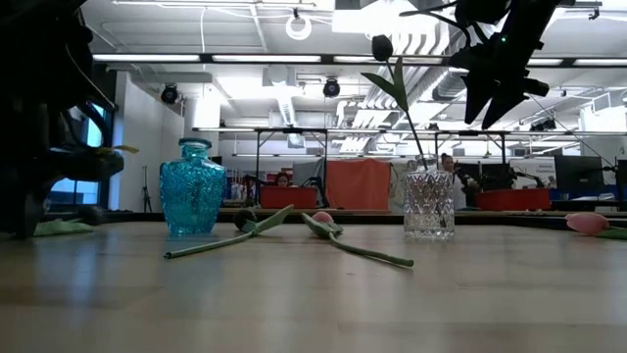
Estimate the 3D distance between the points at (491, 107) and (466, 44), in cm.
11.6
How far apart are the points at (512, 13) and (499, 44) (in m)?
0.05
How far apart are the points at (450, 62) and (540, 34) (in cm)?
13.2
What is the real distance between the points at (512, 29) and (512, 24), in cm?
0.9
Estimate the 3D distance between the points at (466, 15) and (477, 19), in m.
0.02
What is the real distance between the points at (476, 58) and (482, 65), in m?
0.01
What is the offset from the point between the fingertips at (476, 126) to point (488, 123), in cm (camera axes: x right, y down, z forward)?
2.1, -0.5, 0.0
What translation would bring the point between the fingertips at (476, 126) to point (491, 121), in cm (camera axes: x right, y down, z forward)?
2.3, -0.8, -0.4
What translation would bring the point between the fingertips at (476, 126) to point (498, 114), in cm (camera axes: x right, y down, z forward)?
3.0, -1.8, -1.3
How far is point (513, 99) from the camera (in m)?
0.53
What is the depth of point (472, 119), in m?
0.54
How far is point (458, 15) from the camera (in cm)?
53.7
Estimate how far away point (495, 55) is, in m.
0.50
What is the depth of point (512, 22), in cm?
48.3
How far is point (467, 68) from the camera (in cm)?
47.0
